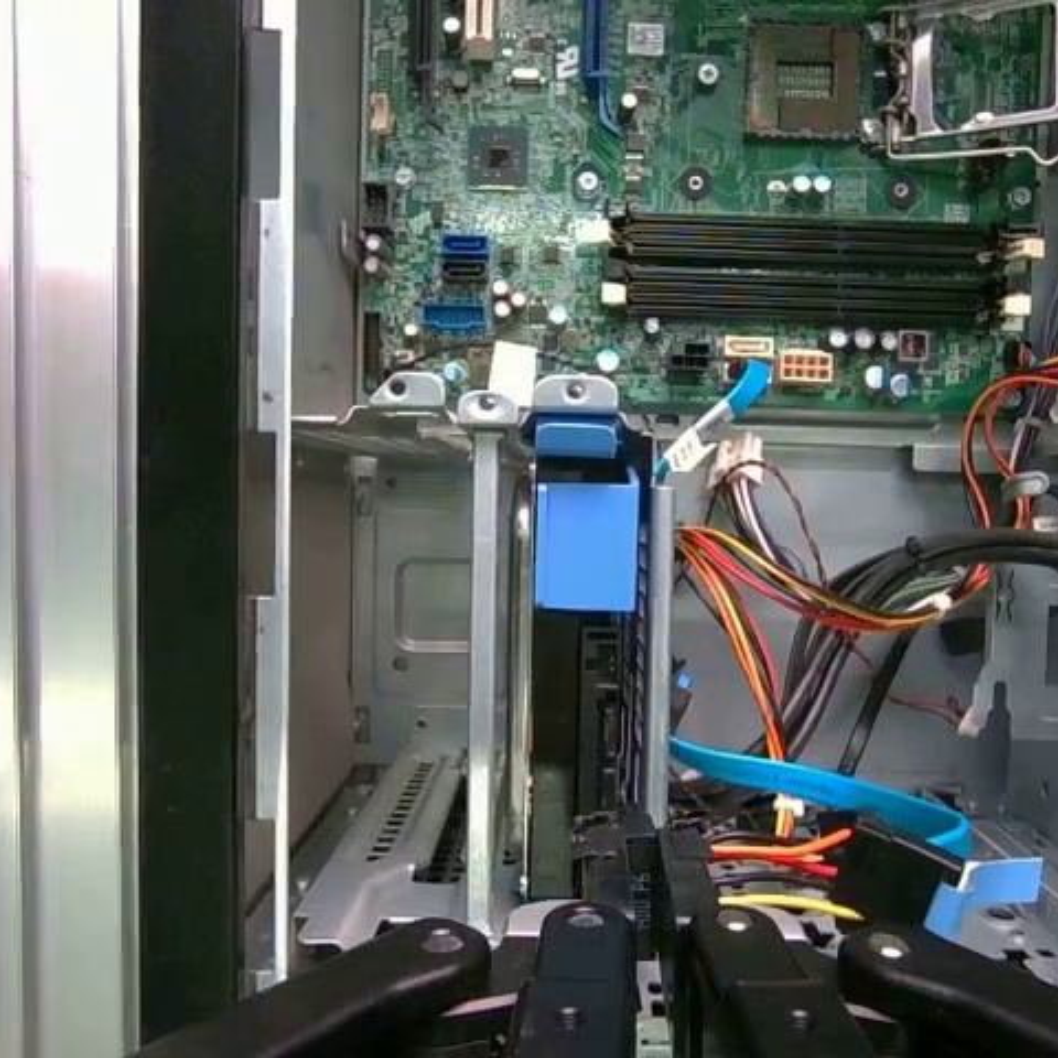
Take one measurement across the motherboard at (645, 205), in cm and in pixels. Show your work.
Real size ~ 24.4 cm
Opposite edges: (362, 203), (1033, 208)
Size in the image = sqrt((1033 - 362)**2 + (208 - 203)**2) = 671 px
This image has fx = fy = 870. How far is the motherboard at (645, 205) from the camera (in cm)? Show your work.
Distance = focal length * real size / size in the image = 870 * 24.4 / 671 = 31.6 cm
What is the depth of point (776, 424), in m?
0.331
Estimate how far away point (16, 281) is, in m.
0.333
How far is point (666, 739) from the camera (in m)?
0.195
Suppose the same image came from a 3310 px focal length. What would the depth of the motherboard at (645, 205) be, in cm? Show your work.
Distance = focal length * real size / size in the image = 3310 * 24.4 / 671 = 120.4 cm
